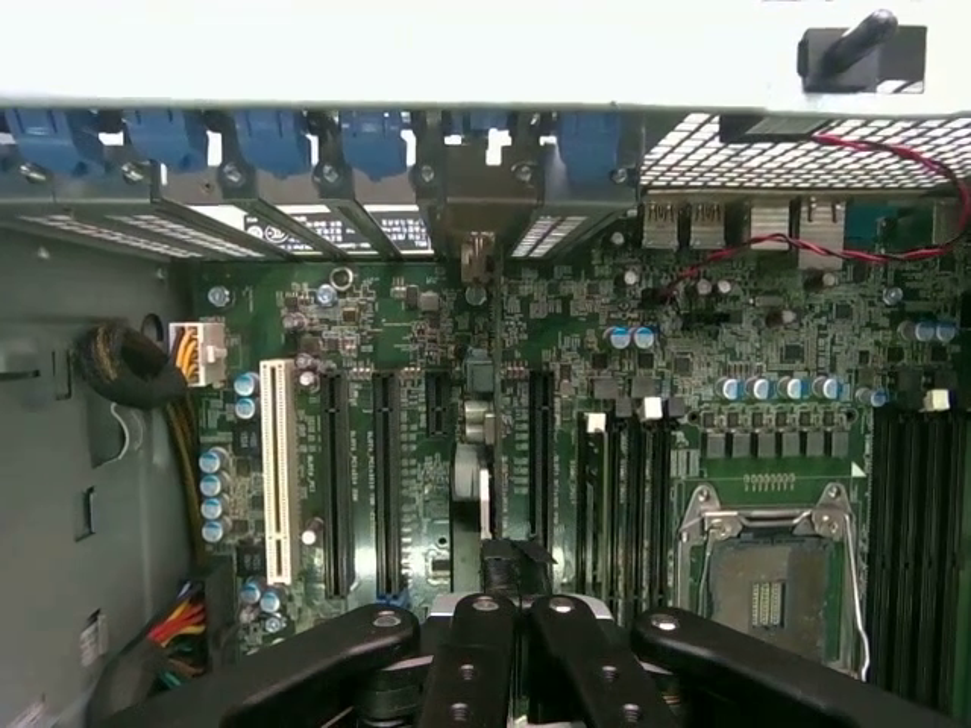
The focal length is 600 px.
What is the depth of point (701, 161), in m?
0.168
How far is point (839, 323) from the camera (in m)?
0.243
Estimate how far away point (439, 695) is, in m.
0.076
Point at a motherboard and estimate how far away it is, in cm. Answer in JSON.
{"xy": [604, 413], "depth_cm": 22.2}
